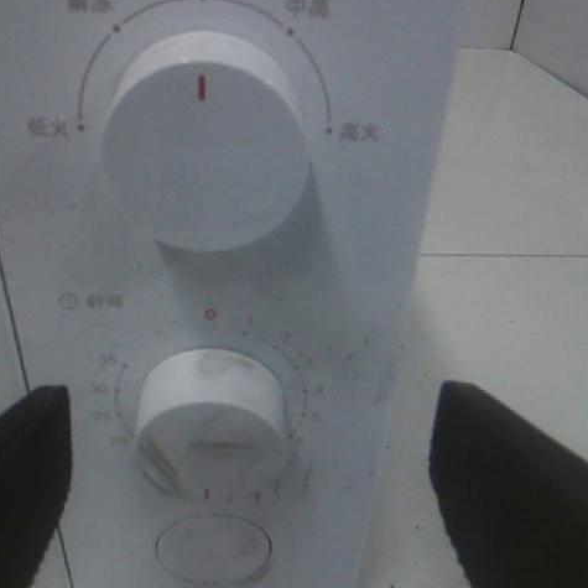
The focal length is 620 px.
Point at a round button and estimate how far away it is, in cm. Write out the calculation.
Position in the image: (217, 552)
Edge pixels: (155, 550), (270, 550)
Span in pixels = 270 − 155 = 115 px
Actual span ≈ 3.6 cm
Depth = focal length × actual span / span in pixels = 620 × 3.6 / 115 = 19.4 cm
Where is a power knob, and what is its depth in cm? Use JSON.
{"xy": [204, 142], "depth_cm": 10.7}
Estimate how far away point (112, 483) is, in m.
0.18
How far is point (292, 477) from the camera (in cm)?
17.7
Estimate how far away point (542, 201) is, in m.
0.52
